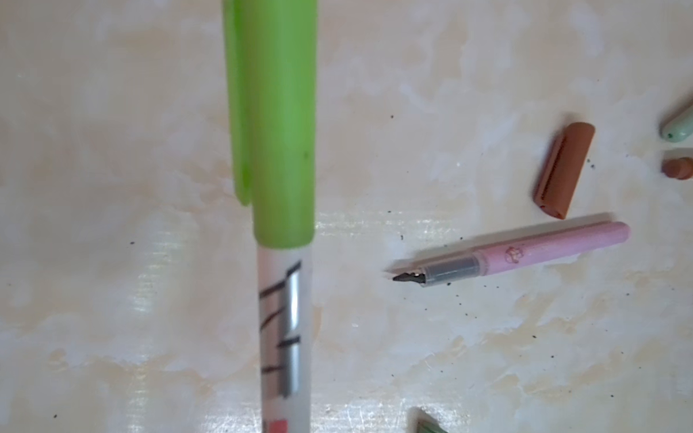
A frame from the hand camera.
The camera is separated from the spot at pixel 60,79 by 14.1 cm.
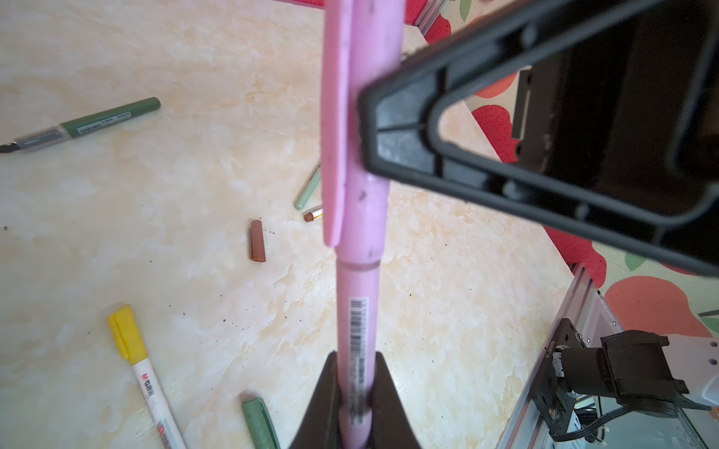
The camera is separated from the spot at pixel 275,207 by 29.2 cm.
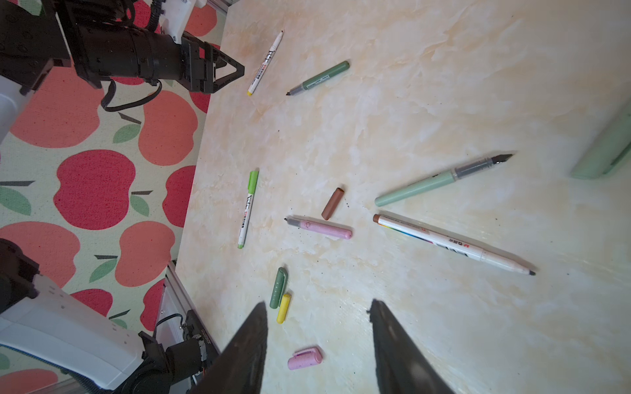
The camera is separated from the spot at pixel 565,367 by 15.1 cm.
